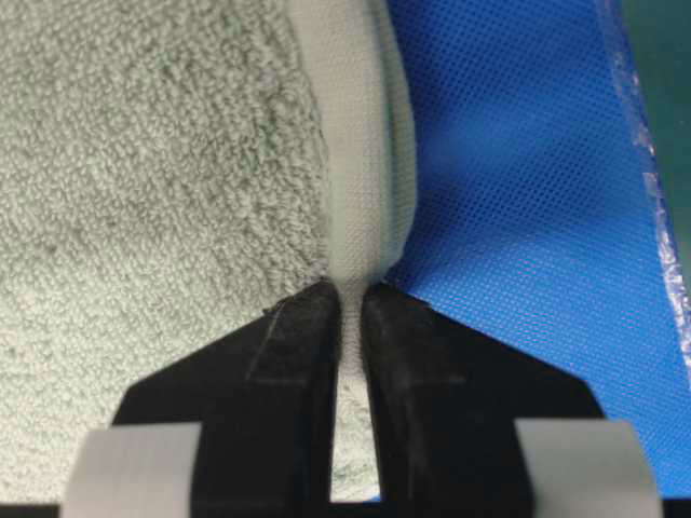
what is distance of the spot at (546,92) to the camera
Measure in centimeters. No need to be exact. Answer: 14
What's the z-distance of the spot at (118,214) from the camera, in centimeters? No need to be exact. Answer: 15
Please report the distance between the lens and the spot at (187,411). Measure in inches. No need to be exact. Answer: 3
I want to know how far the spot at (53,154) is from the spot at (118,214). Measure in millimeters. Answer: 17
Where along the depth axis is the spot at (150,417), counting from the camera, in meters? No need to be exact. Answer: 0.08
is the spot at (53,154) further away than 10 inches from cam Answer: No
